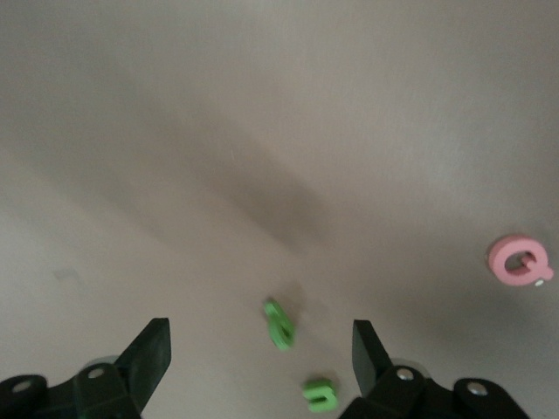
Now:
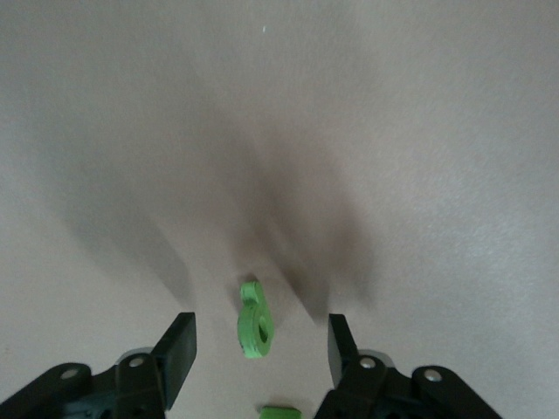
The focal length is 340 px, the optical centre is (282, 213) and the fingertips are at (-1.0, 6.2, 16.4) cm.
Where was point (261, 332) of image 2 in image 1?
[284, 331]
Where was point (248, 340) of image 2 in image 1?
[277, 337]
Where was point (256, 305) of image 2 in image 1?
[277, 315]
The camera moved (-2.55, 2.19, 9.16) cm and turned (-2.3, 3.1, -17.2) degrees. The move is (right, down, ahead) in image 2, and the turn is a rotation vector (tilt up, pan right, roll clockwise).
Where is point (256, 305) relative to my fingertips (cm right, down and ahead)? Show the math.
Same point in image 1: (277, 315)
Lens distortion: small
With the camera's turn undone = (277, 315) rotated by (2.3, -3.1, 17.2) degrees = (231, 292)
Shift in x = 231 - 256 = -25 px
Pixels from centre = 231 - 282 = -51 px
Depth = (focal length * move right - pixels from centre * move ahead) / shift = (340 * (-2.55) - (-51) * 9.16) / (-25) = (-867 - (-467.16)) / (-25) = -399.84 / (-25) = 16.0 cm
Right of the camera = (x - centre x) * depth / focal length = (256 - 282) * 16.0 / 340 = -1.2 cm
Down from the camera = (y - centre y) * depth / focal length = (305 - 213) * 16.0 / 340 = 4.3 cm
From the fingertips = (right, down, depth) - fingertips = (-1.2, 4.3, 16.0) - (-1.0, 6.2, 16.4) = (-0.2, -1.9, -0.4) cm
Between the fingers? no
